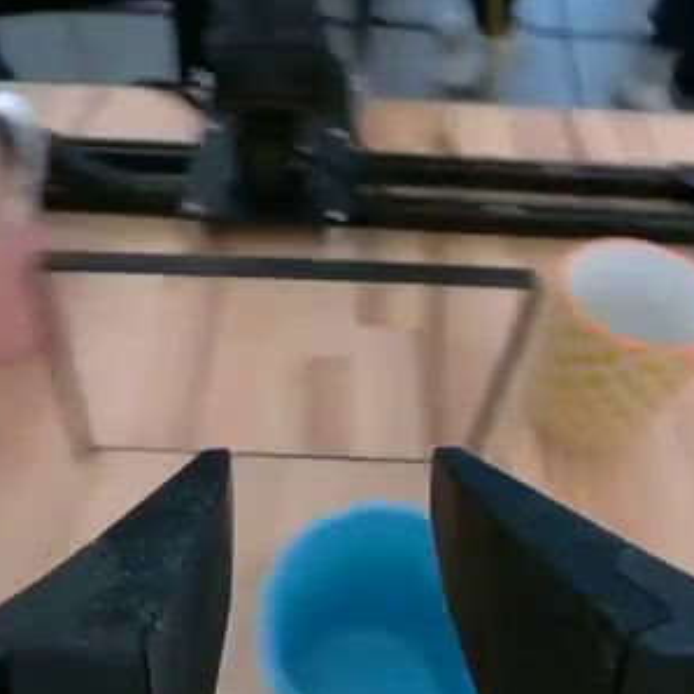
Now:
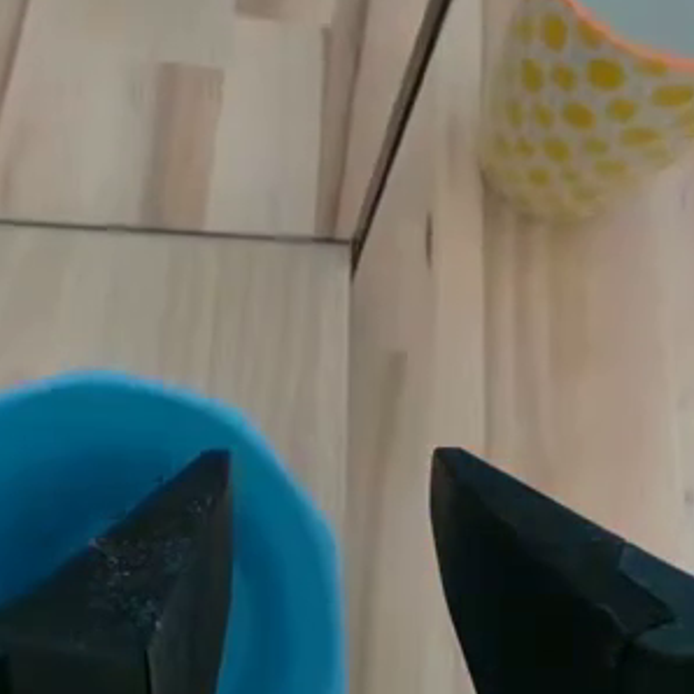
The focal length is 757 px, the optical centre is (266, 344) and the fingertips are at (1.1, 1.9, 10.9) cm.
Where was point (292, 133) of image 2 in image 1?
[401, 396]
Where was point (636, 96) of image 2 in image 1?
[629, 368]
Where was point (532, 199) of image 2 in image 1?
[571, 437]
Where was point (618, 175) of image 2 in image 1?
[627, 418]
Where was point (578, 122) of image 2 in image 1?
[596, 385]
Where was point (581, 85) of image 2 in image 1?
[593, 362]
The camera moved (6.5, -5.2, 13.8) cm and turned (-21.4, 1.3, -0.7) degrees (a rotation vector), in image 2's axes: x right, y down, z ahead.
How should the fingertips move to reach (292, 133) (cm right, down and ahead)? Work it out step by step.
Match in image 1: (401, 396)
Lens distortion: small
Corrected for the turn = (401, 396) rotated by (21.4, -1.3, 0.7) degrees = (390, 108)
Shift in x = 390 - 292 = 98 px
Pixels from centre = 390 - 266 = 124 px
Depth = (focal length * move right - pixels from centre * move ahead) / shift = (757 * 6.5 - 124 * 13.8) / 98 = (4920.5 - 1711.2) / 98 = 3209.3 / 98 = 32.7 cm
Right of the camera = (x - centre x) * depth / focal length = (292 - 266) * 32.7 / 757 = 1.1 cm
Down from the camera = (y - centre y) * depth / focal length = (133 - 344) * 32.7 / 757 = -9.1 cm
Offset = (right, down, depth) - fingertips = (1.1, -9.1, 32.7) - (1.1, 1.9, 10.9) = (0.0, -11.0, 21.8) cm
Between the fingers? no
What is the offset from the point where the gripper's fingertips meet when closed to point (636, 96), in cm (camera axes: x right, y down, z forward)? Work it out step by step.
Match in image 1: (629, 368)
Lens distortion: small, but there's too little parallax to triangulate reliably
Estimated depth ~ 22.4 cm
Right of the camera ~ 11.1 cm
Down from the camera ~ -7.4 cm
Offset = (right, down, depth) - fingertips = (11.1, -7.4, 22.4) - (1.1, 1.9, 10.9) = (10.0, -9.3, 11.5) cm
Between the fingers? no
